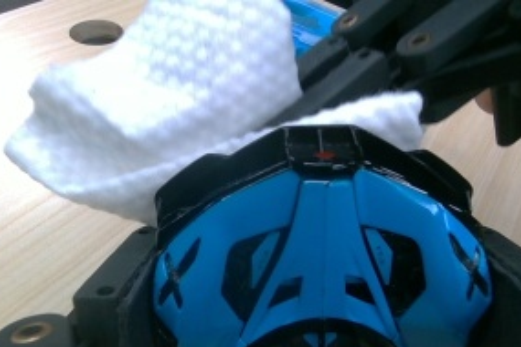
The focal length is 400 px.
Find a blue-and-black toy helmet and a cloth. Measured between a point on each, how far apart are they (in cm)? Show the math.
Blue-and-black toy helmet: pixel (322, 278), depth: about 6.8 cm
Cloth: pixel (170, 99), depth: about 8.5 cm
Offset across the image: about 4.7 cm
Depth offset = 8.5 - 6.8 = 1.7 cm
Distance = sqrt(offset across the image^2 + depth offset^2) = sqrt(4.7^2 + 1.7^2) = 5.0 cm
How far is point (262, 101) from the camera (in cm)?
8.8
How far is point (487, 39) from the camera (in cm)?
8.7
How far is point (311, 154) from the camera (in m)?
0.067
